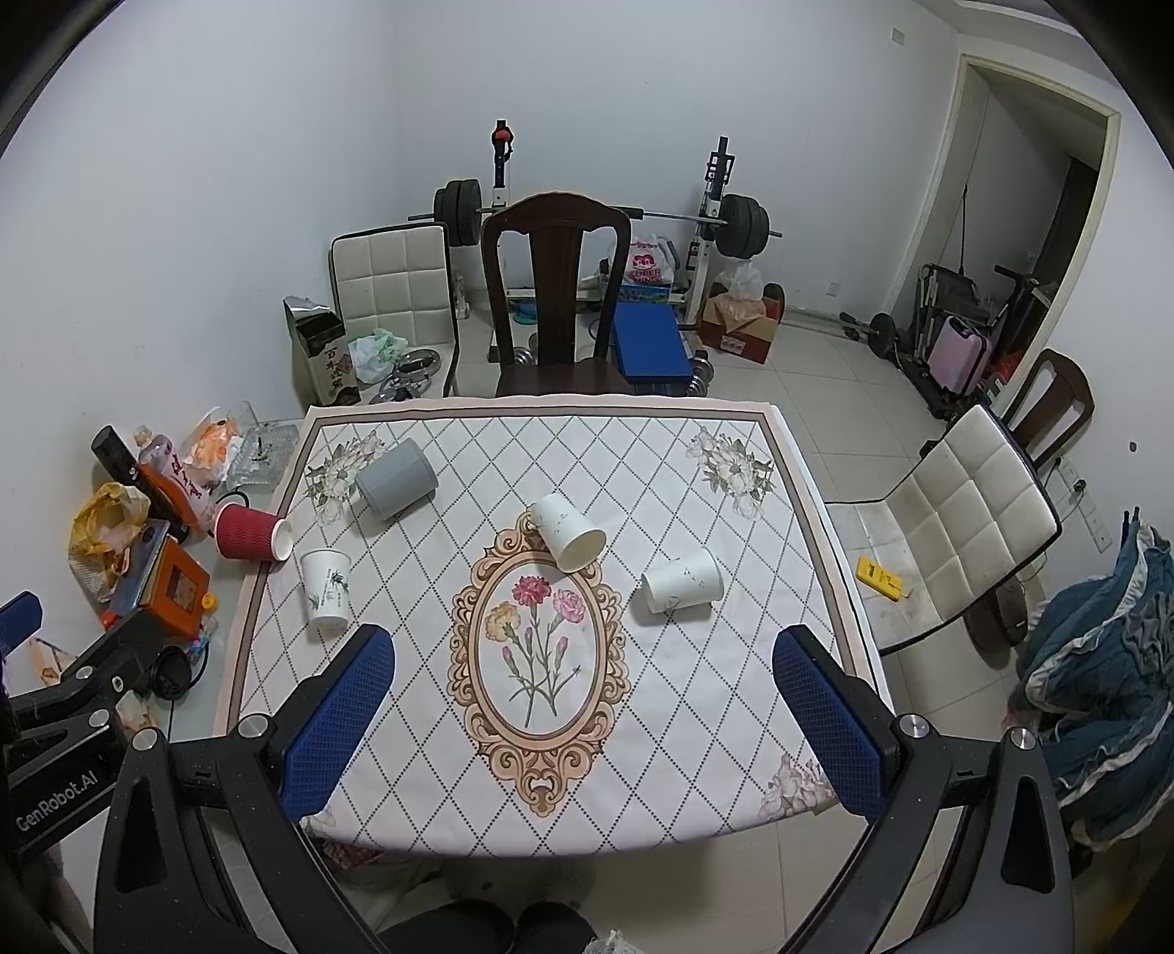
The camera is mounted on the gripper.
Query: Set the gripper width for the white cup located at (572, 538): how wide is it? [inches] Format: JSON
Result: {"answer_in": 2.3}
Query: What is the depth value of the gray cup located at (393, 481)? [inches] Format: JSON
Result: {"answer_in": 23.2}
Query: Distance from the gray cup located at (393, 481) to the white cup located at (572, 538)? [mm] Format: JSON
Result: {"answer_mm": 262}
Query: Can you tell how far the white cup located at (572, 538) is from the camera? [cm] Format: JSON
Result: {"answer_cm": 55.1}
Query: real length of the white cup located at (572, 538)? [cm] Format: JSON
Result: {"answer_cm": 10.5}
